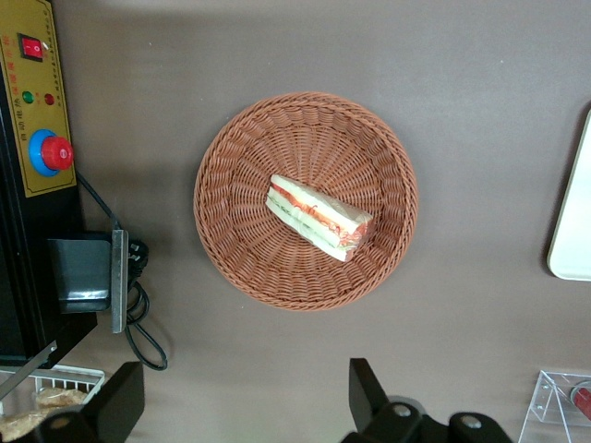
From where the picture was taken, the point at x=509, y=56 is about 462 mm away.
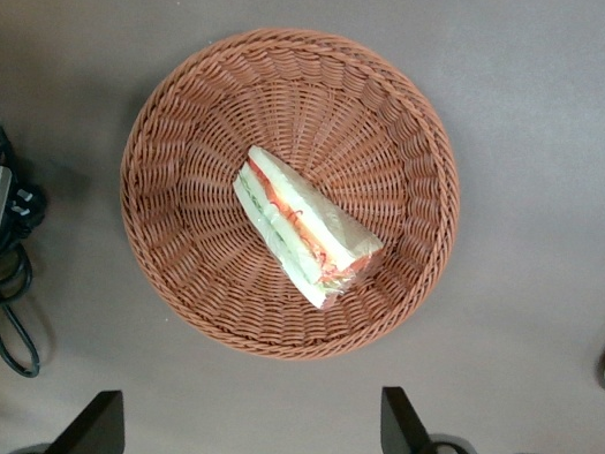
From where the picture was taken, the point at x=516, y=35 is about 376 mm away.
